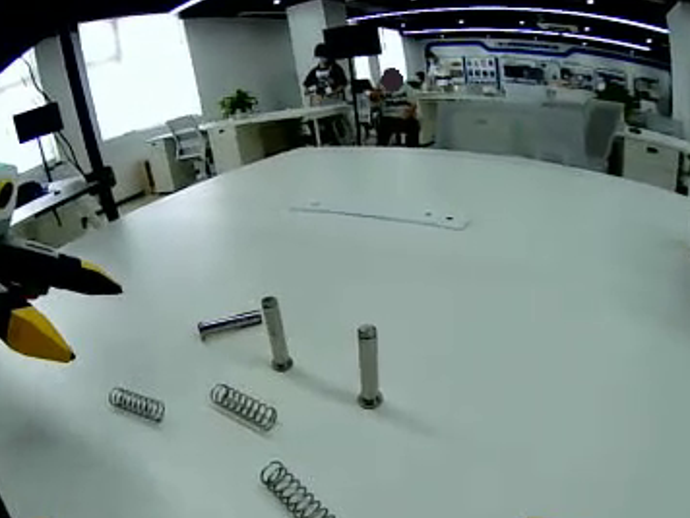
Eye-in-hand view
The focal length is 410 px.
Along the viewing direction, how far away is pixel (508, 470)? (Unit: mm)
About 198 mm from the camera.
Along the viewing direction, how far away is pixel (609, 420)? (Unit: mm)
About 220 mm from the camera.
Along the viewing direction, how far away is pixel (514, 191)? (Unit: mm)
About 714 mm from the camera.
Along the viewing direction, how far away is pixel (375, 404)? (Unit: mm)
About 258 mm from the camera.
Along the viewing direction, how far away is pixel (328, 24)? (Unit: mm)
About 5254 mm from the camera.
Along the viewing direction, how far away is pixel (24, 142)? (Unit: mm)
About 3091 mm from the camera.
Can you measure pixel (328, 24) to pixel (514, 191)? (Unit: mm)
approx 5630 mm
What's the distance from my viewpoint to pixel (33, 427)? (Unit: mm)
244 mm from the camera.
